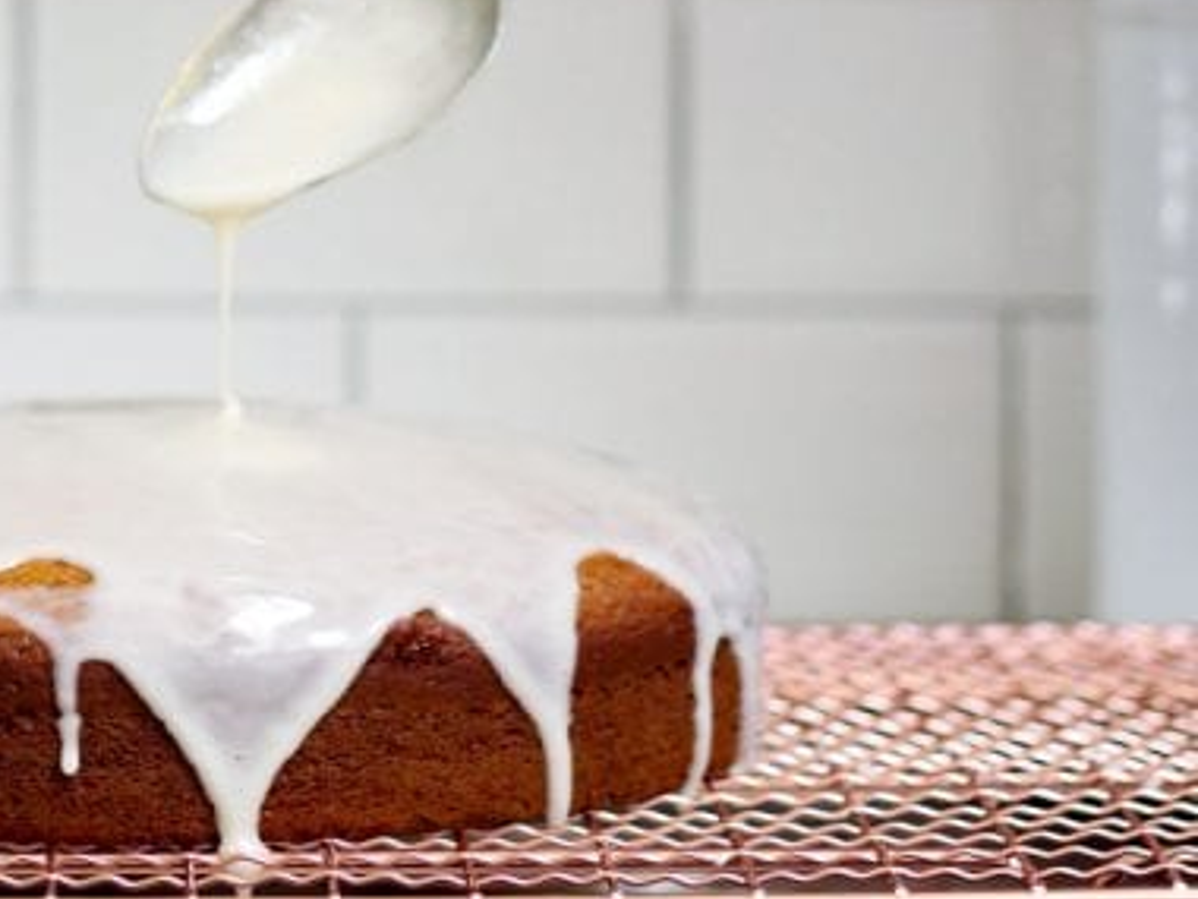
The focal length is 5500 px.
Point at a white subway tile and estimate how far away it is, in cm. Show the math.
Pixel: (755, 440)
Opposite edges: (376, 329), (994, 503)
Apparent span = √((994 - 376)² + (503 - 329)²) = 642 px
Real span ≈ 14.9 cm
Depth = focal length × real span / apparent span = 5500 × 14.9 / 642 = 127.6 cm
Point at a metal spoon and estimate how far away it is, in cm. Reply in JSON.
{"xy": [379, 11], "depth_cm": 105.1}
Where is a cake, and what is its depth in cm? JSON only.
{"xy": [127, 629], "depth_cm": 93.6}
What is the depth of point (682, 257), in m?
1.279
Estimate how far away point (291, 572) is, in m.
0.948
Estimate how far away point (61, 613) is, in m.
0.937
